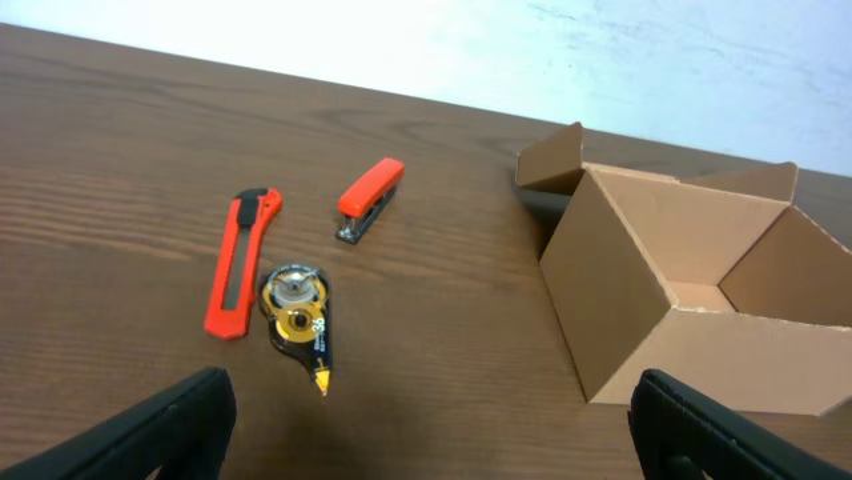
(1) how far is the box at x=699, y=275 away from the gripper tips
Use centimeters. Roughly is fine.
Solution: 39 cm.
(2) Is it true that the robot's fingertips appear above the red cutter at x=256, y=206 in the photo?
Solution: No.
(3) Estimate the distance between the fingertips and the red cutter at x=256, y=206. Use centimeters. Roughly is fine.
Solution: 29 cm.
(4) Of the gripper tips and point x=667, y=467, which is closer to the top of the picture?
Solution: The gripper tips.
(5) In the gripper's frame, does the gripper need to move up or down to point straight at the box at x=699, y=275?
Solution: Down.
